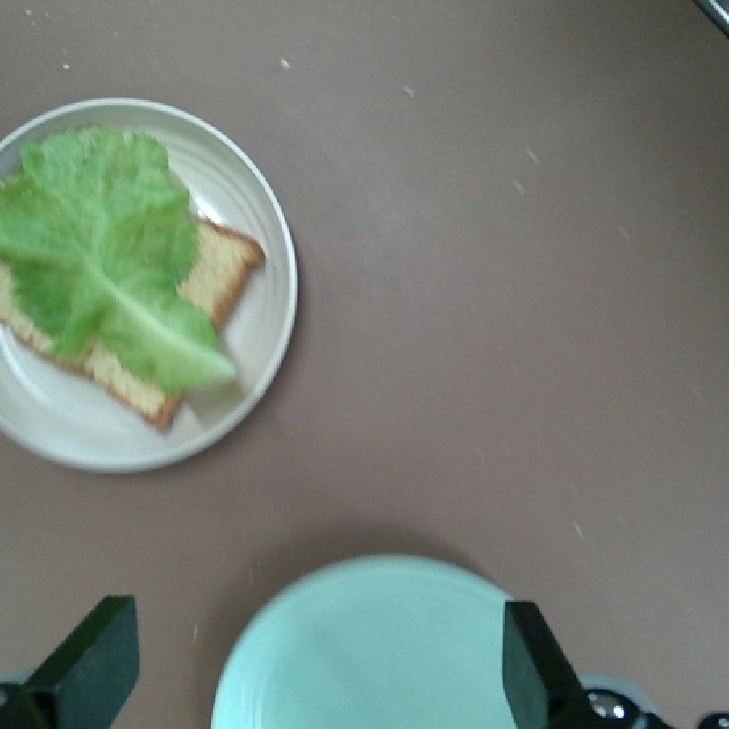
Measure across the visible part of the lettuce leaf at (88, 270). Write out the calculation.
Actual size ≈ 9.8 cm
Endpoints: (13, 290), (195, 243)
Size in pixels = √((195 - 13)² + (290 - 243)²) = 188 px
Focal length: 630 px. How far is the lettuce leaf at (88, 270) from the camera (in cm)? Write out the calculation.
Distance from the camera = focal length · actual size / size in pixels = 630 · 9.8 / 188 = 32.8 cm
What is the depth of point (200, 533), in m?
0.358
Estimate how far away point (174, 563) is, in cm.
35.9
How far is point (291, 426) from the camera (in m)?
0.356
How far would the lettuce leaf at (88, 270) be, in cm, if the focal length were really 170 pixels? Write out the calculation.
Distance from the camera = focal length · actual size / size in pixels = 170 · 9.8 / 188 = 8.9 cm
